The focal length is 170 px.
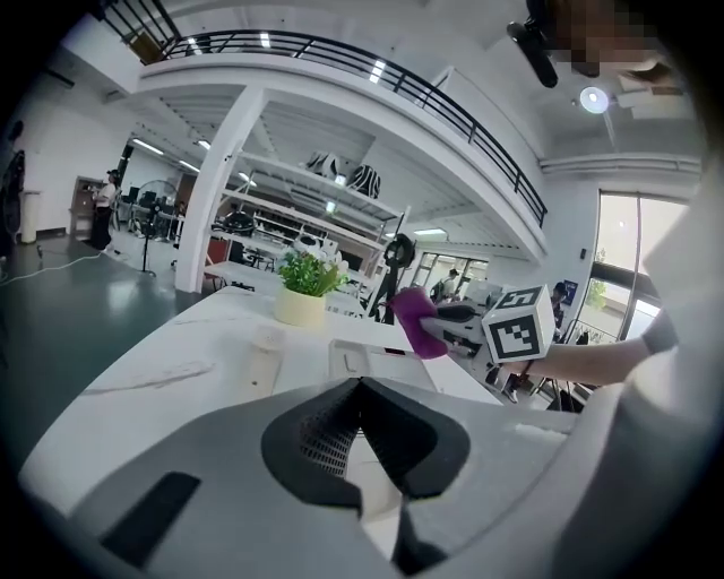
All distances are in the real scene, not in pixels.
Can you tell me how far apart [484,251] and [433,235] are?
1.338 metres

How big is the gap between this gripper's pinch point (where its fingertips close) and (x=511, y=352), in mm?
179

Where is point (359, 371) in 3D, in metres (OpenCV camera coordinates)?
(0.001, 0.104, 0.209)

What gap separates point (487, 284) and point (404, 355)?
4052 mm

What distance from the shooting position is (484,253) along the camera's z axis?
356.2 centimetres

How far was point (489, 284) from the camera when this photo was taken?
319.5cm

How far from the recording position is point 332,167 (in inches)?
61.94

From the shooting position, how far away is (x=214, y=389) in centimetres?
15.2

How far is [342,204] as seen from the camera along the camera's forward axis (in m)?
2.137

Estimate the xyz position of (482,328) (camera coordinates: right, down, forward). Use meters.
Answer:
(0.170, 0.052, 0.203)

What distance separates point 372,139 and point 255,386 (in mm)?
2777

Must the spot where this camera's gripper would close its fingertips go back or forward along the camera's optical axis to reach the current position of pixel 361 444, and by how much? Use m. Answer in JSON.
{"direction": "forward", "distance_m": 0.032}

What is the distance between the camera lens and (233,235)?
57.25 inches

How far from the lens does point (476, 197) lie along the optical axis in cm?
185.6

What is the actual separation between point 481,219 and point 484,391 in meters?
3.475

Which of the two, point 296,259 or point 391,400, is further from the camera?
point 296,259

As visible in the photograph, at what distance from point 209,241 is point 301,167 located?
1.360 m

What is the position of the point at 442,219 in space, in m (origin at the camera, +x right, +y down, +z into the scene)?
(1.778, -1.508, 3.246)

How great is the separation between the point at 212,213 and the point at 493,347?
2.200 meters

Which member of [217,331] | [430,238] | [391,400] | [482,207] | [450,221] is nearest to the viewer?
[391,400]

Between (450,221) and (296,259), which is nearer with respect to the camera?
(296,259)

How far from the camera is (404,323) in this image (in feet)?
1.043

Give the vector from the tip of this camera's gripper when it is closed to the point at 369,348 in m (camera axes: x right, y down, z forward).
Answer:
(0.008, 0.036, 0.144)

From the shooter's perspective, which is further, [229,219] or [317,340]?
[229,219]

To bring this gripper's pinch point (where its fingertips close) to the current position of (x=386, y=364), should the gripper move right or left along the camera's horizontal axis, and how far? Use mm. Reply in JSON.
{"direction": "right", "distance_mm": 32}

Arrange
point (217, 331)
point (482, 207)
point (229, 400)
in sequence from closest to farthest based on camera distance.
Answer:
point (229, 400), point (217, 331), point (482, 207)

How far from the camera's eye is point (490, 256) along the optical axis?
3553 mm
